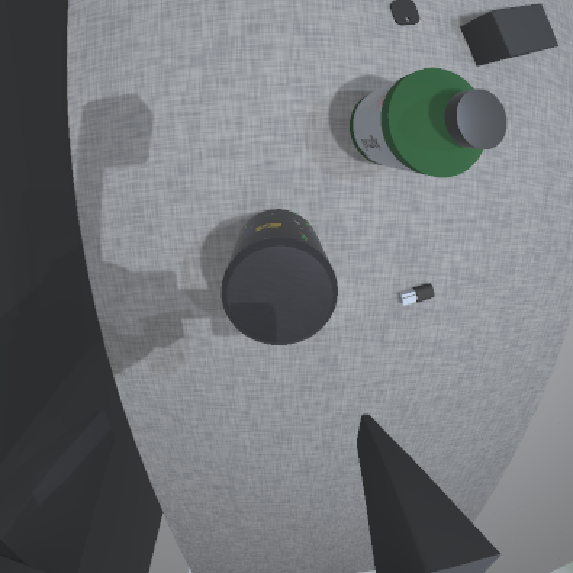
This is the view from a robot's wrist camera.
1. I'd like the distance from the camera to the key @ (x=402, y=5). Report lengths in centimeters. Reply in plain English.
Roughly 23.9 cm.
2. I'd like the distance from the camera to the bottle @ (x=428, y=124). Report lengths in centimeters. Reply in plain English.
Roughly 16.6 cm.
3. I'd like the distance from the camera to the box @ (x=508, y=34). Report lengths in centimeters. Reply in plain English.
Roughly 20.1 cm.
4. I'd like the distance from the camera to the can @ (x=279, y=280). Report lengths in centimeters. Reply in plain English.
Roughly 21.8 cm.
5. I'd like the distance from the camera to the plug @ (x=417, y=293). Report lengths in centimeters. Reply in plain English.
Roughly 33.2 cm.
6. I'd like the distance from the camera to pixel (x=139, y=319). Report lengths in centimeters. Reply in plain English.
Roughly 34.6 cm.
7. Straight-line distance, the can @ (x=279, y=280) to the bottle @ (x=428, y=124) in centimeters? Reply in plain English.
That's roughly 12.5 cm.
8. How far does pixel (x=380, y=109) lie from the point of view of this shot in centimeters? Reply in plain English.
It's roughly 19.8 cm from the lens.
